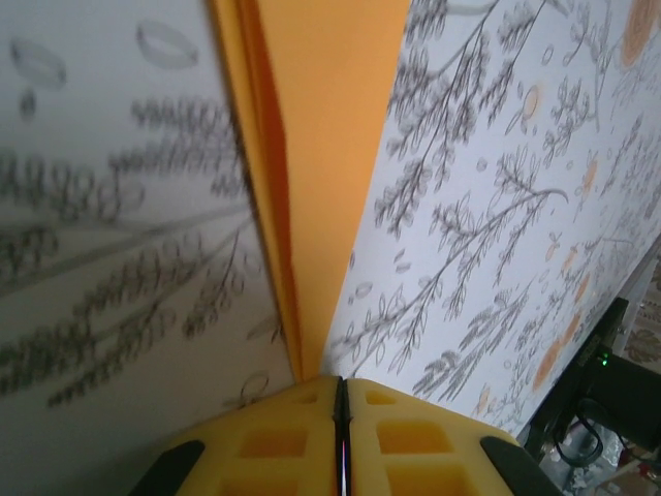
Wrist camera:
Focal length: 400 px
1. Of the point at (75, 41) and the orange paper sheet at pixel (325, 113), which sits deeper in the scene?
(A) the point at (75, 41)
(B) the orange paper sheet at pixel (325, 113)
B
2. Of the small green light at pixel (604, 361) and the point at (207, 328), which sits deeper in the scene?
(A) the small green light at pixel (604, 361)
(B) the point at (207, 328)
A
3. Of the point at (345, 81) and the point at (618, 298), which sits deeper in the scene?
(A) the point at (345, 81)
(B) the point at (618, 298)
B
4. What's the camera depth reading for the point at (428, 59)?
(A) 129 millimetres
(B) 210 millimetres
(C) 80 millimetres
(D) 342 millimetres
C
